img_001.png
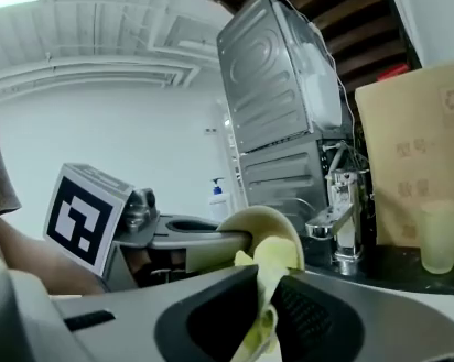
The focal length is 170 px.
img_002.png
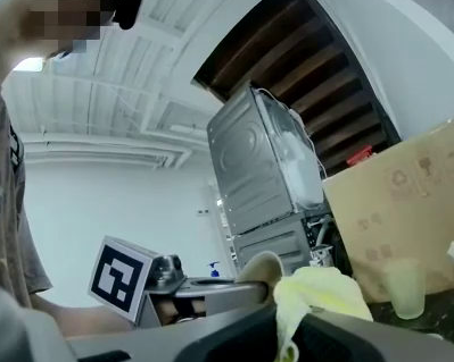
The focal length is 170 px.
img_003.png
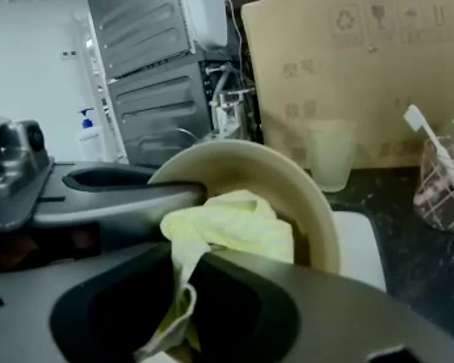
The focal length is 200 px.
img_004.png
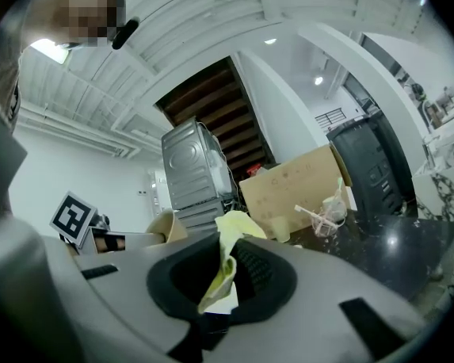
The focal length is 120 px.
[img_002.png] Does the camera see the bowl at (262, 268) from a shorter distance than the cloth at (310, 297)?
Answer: no
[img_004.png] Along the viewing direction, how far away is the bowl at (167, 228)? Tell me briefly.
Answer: Depth: 21.2 cm.
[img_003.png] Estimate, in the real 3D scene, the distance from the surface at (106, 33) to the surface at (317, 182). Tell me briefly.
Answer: Looks like 93.1 cm.
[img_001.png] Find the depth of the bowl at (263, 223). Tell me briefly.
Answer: Around 16.2 cm.
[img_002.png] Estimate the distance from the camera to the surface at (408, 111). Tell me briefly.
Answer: Roughly 82.8 cm.
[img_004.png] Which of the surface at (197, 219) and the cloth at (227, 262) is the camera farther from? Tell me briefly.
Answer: Looks like the surface at (197, 219).
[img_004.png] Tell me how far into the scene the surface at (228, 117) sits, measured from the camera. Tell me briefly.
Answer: About 176.9 cm from the camera.
